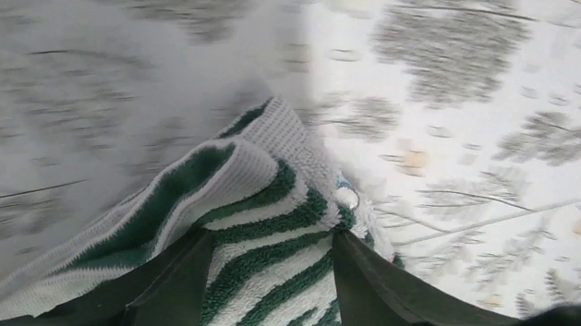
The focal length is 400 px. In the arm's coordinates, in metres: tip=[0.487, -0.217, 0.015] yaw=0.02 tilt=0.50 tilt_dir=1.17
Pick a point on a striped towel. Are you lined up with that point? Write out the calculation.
Striped towel: pixel (258, 187)
Where the gripper would land: (271, 234)
Offset right in the picture ≈ -0.006 m
Offset up in the picture ≈ 0.024 m
Picture right, in the arm's axes = (cos(yaw), sin(yaw)) = (cos(0.02), sin(0.02)) = (1.000, 0.020)
Picture up, in the arm's axes = (-sin(yaw), cos(yaw)) = (-0.020, 1.000)
Move = offset right · picture right + offset up · picture up = -0.006 · (1.000, 0.020) + 0.024 · (-0.020, 1.000) = (-0.006, 0.024) m
New position = tip + move = (0.487, -0.217) + (-0.006, 0.024) = (0.481, -0.193) m
Distance to move = √((-0.006)² + 0.024²) = 0.025 m
Lined up (within 0.02 m)? 0.025 ≥ 0.02, so no
